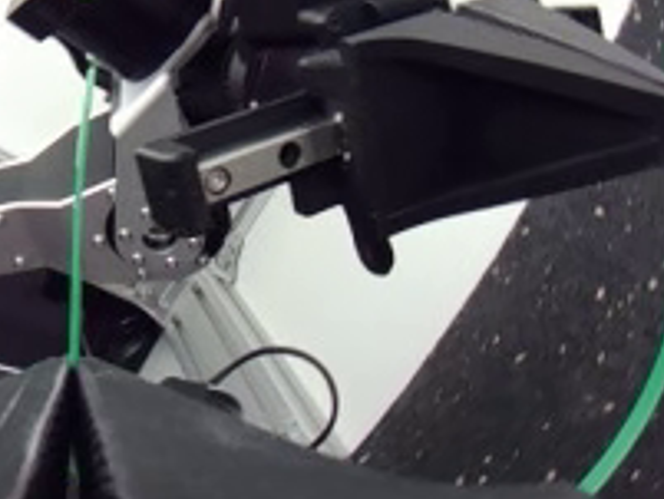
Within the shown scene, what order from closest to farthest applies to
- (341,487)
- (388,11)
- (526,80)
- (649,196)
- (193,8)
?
(341,487) → (526,80) → (388,11) → (193,8) → (649,196)

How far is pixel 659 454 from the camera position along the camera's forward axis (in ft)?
1.18

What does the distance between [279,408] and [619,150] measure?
0.47 meters

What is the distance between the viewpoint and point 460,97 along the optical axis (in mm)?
174

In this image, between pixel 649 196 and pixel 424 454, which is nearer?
pixel 649 196

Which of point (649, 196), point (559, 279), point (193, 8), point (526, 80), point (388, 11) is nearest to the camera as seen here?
point (526, 80)

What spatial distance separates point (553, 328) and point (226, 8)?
30.2cm

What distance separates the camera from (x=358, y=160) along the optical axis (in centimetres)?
18.2

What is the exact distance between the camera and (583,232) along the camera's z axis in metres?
0.46

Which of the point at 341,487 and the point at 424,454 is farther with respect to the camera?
the point at 424,454

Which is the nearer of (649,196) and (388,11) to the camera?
(388,11)

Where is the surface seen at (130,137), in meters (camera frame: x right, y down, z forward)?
(-0.067, -0.038, 0.243)

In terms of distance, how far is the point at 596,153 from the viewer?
15.5 centimetres

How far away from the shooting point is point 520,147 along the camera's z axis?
168 millimetres

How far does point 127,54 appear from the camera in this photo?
24.5 cm

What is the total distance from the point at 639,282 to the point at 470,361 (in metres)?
0.13

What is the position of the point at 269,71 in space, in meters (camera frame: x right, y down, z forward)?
(-0.018, -0.055, 0.228)

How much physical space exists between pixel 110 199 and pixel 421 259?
366 mm

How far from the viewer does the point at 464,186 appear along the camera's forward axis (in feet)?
0.59

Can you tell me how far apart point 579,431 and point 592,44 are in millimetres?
293

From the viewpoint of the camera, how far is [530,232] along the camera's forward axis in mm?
495

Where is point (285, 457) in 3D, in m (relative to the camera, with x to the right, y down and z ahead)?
(-0.003, 0.018, 0.063)

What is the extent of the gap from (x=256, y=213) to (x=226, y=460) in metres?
0.76
